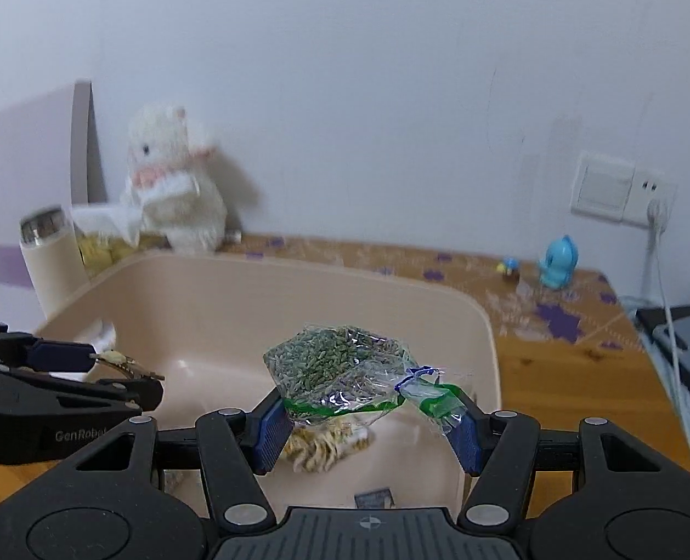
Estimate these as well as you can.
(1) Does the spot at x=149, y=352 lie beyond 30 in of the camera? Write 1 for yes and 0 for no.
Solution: 0
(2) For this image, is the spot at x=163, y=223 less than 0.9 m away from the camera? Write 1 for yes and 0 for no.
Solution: 1
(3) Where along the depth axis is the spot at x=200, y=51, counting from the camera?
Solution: Approximately 510 mm.
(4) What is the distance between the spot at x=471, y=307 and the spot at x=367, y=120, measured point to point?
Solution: About 359 mm apart.
